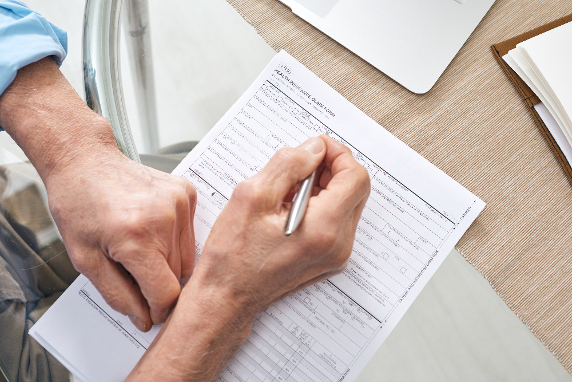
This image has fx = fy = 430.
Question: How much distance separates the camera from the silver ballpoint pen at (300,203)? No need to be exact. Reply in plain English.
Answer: The scene depth at the silver ballpoint pen at (300,203) is 34 centimeters.

